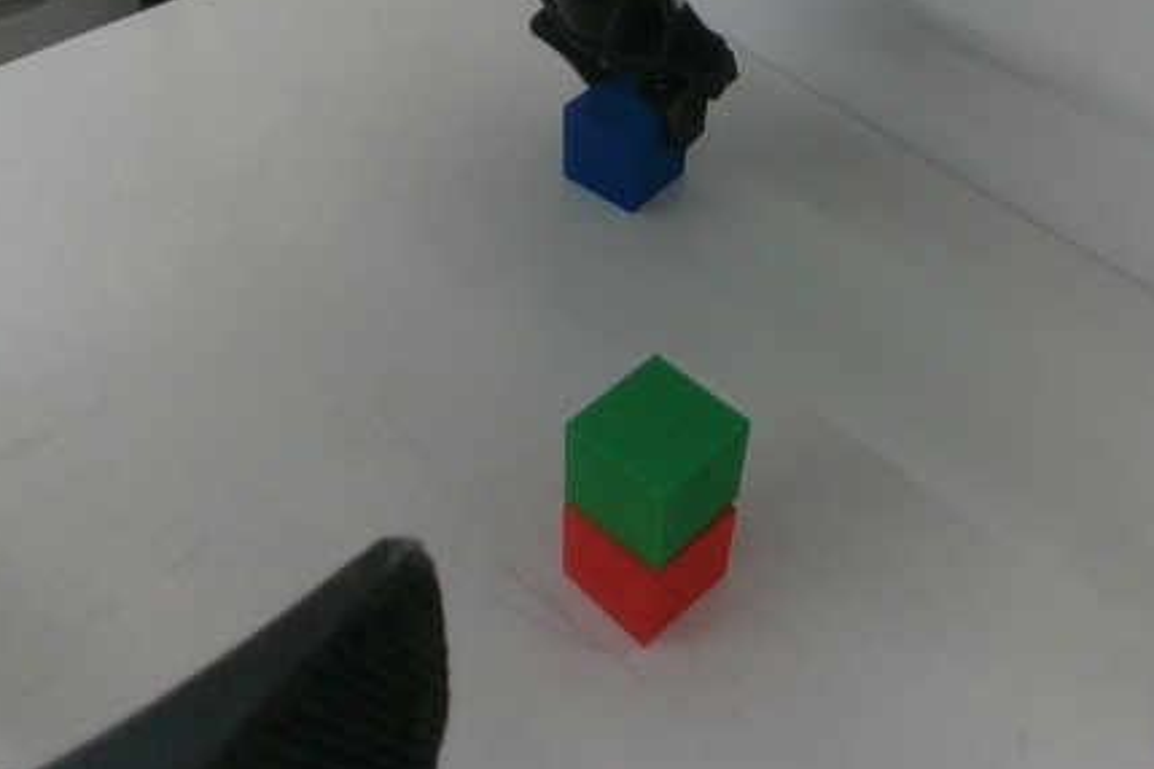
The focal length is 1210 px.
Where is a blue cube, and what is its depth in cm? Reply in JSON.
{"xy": [625, 162], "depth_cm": 67.7}
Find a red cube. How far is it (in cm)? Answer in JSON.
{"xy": [641, 595], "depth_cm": 49.0}
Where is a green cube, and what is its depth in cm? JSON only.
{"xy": [660, 434], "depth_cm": 44.9}
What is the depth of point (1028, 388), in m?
0.647
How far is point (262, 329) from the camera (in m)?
0.610
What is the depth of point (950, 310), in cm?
68.2
